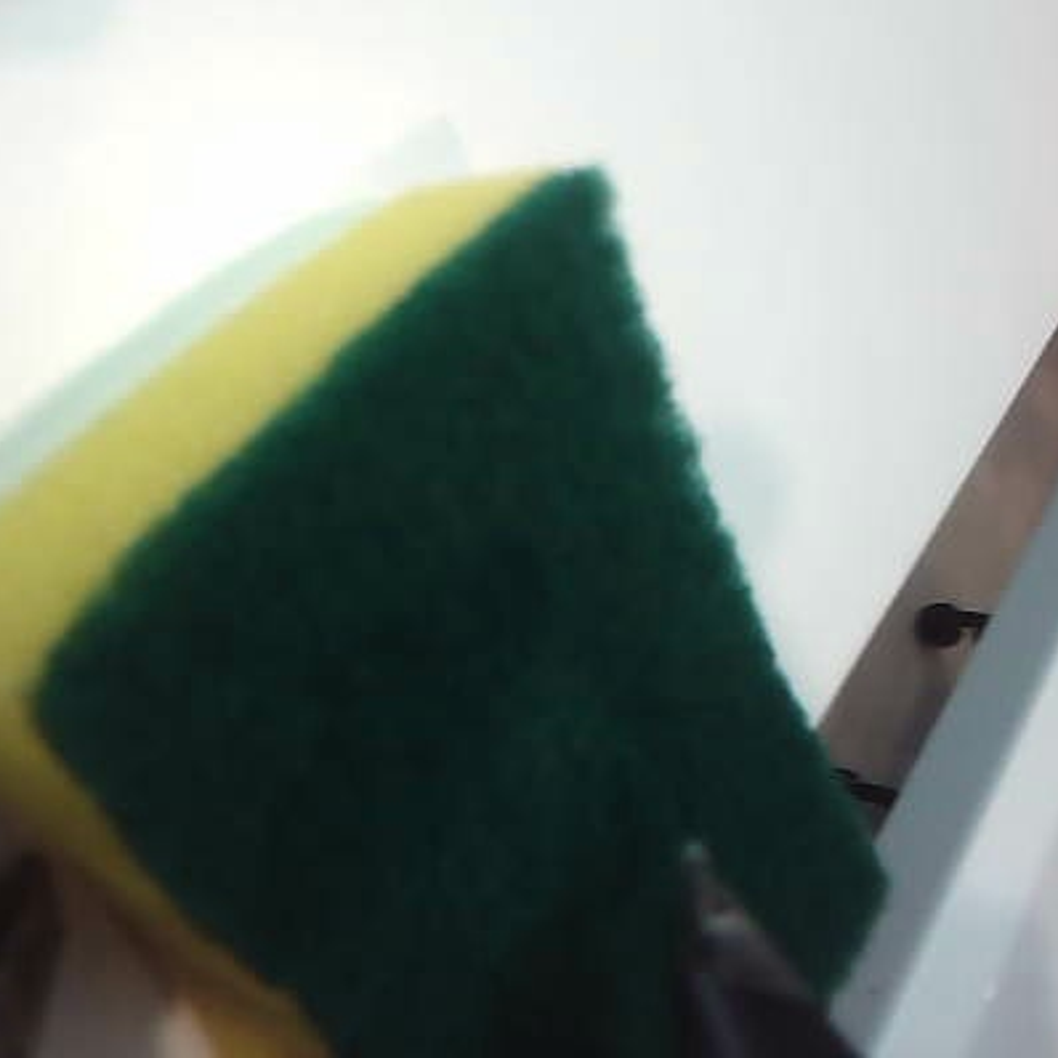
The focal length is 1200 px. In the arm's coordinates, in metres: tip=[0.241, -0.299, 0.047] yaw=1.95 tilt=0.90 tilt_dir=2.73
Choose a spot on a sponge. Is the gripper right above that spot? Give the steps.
Sponge: at (368, 652)
Spot straight below the gripper: (351, 906)
Error right in the image: about -0.004 m
Error up in the image: about 0.021 m
Image right, in the arm's axes = (cos(yaw), sin(yaw)) = (cos(1.95), sin(1.95)) = (-0.370, 0.929)
Image up, in the arm's axes = (-sin(yaw), cos(yaw)) = (-0.929, -0.370)
Move = error right * image right + error up * image up = -0.004 * (-0.370, 0.929) + 0.021 * (-0.929, -0.370) = (-0.018, -0.011) m
Goal = tip + move = (0.241, -0.299) + (-0.018, -0.011) = (0.223, -0.310) m
Distance to move = sqrt((-0.018)^2 + (-0.011)^2) = 0.021 m
Lined up (within 0.02 m)? 0.021 >= 0.02, so no
